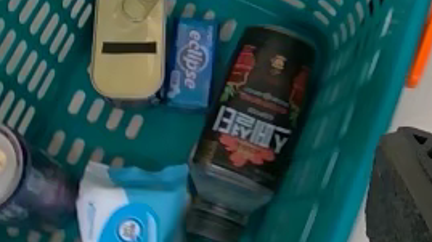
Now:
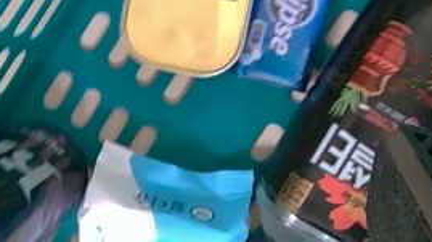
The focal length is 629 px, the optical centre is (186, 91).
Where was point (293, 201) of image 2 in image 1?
[207, 155]
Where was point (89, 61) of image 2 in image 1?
[74, 121]
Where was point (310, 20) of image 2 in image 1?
[205, 66]
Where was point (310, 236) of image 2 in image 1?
[224, 176]
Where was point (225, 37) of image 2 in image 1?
[153, 75]
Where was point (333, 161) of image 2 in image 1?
[225, 125]
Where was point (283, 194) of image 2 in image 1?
[201, 154]
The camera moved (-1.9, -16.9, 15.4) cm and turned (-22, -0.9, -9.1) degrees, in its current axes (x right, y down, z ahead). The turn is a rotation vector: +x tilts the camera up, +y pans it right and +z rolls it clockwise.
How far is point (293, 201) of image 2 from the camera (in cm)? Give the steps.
Same point in image 1: (207, 155)
Lens distortion: small
With the camera's turn undone = (207, 155) rotated by (22, 0.9, 9.1) degrees = (227, -87)
Parallax in y = -87 − 201 = -288 px
Pixels from centre = -87 − 91 = -178 px
Depth = (focal length × move down − pixels from centre × move ahead) / parallax = (629 × (-16.9) − (-178) × 15.4) / (-288) = (-10630.1 − (-2741.2)) / (-288) = -7888.9 / (-288) = 27.4 cm
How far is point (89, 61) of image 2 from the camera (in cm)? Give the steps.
Same point in image 1: (74, 121)
Lens distortion: small
With the camera's turn undone = (74, 121) rotated by (22, 0.9, 9.1) degrees = (94, -147)
Parallax in y = -147 − 61 = -208 px
Pixels from centre = -147 − 91 = -238 px
Depth = (focal length × move down − pixels from centre × move ahead) / parallax = (629 × (-16.9) − (-238) × 15.4) / (-208) = (-10630.1 − (-3665.2)) / (-208) = -6964.9 / (-208) = 33.5 cm
